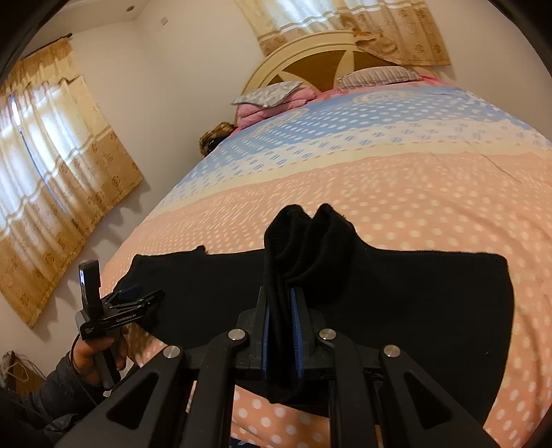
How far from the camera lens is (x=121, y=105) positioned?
3.996ft

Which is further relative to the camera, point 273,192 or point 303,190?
point 273,192

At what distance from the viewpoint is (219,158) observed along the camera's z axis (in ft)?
3.05

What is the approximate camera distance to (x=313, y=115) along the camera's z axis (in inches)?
32.84

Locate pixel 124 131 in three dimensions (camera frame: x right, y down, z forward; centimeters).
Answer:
(-132.7, -92.7, 130.2)

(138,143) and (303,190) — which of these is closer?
(303,190)

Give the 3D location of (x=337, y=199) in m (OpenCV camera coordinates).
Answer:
(0.080, -0.054, 0.279)

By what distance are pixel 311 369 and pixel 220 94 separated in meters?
2.27

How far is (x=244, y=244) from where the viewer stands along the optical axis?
317 mm

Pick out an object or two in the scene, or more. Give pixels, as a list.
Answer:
- pants (304,234)

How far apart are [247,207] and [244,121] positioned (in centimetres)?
123.0

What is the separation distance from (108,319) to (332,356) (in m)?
0.31

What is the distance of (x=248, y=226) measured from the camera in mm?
357

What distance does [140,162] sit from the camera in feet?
4.86

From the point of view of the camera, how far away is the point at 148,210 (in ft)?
5.17

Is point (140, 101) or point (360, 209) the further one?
point (140, 101)

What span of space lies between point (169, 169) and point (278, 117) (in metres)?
1.20

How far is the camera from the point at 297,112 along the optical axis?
1.04 meters
